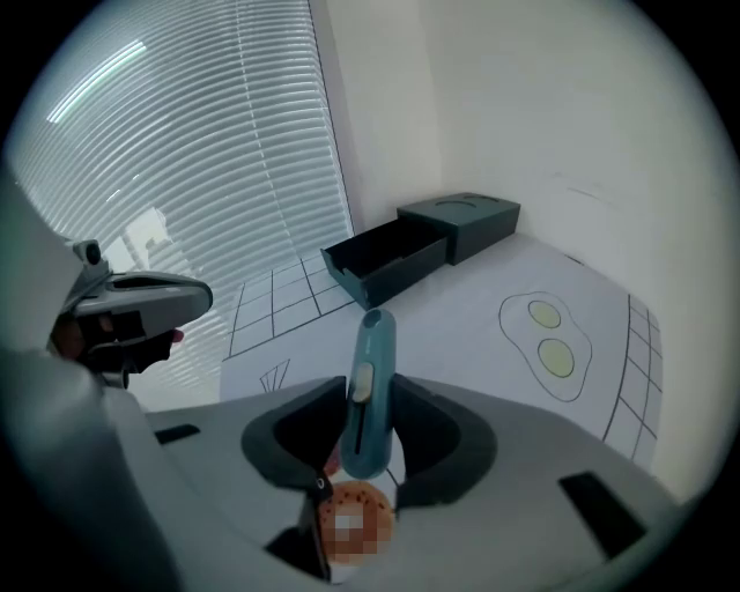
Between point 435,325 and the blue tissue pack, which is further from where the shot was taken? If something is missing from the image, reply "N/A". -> N/A
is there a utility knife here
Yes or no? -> Yes
